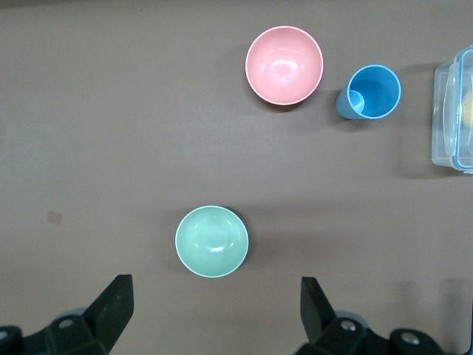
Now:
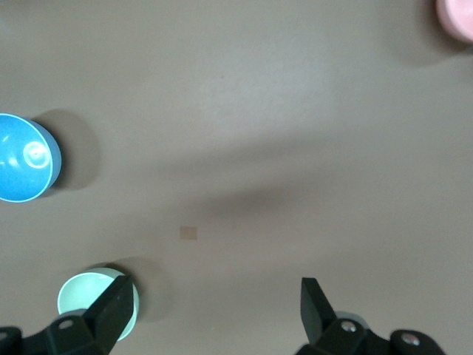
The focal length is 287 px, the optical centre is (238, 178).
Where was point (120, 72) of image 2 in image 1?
[22, 82]
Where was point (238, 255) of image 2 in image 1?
[92, 243]
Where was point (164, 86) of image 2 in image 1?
[54, 98]
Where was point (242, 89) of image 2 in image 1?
[111, 110]
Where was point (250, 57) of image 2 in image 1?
[120, 88]
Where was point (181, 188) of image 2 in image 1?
[54, 180]
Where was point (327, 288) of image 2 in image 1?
[161, 283]
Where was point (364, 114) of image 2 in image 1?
[201, 143]
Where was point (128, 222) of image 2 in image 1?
[6, 201]
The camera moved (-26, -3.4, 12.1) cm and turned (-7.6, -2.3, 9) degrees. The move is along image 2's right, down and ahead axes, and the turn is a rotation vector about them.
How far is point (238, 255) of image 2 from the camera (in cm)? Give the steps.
In image 1: (92, 243)
Lens distortion: small
With the camera's turn undone = (92, 243) rotated by (7.6, 2.3, -9) degrees = (118, 223)
Shift in x = 118 - 238 = -120 px
Pixels from centre = 118 - 238 = -120 px
Depth = (focal length · move right - pixels from centre · move ahead) / shift = (287 · (-26) - (-120) · 12.1) / (-120) = (-7462 - (-1452)) / (-120) = -6010 / (-120) = 50.1 cm
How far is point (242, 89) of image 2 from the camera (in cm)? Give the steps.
In image 1: (111, 110)
Lens distortion: small
With the camera's turn undone = (111, 110) rotated by (7.6, 2.3, -9) degrees = (108, 91)
Shift in x = 108 - 242 = -134 px
Pixels from centre = 108 - 238 = -130 px
Depth = (focal length · move right - pixels from centre · move ahead) / shift = (287 · (-26) - (-130) · 12.1) / (-134) = (-7462 - (-1573)) / (-134) = -5889 / (-134) = 43.9 cm
